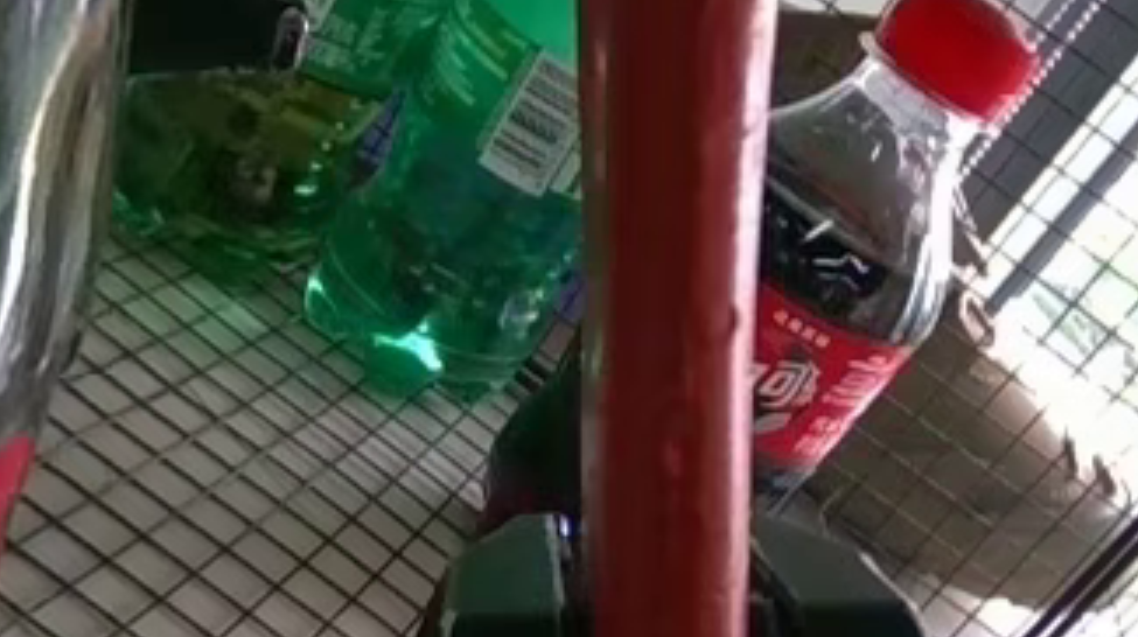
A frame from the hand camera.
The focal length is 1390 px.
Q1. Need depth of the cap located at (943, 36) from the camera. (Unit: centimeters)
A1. 24.9 centimeters

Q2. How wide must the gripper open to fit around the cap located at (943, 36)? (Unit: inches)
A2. 0.7 inches

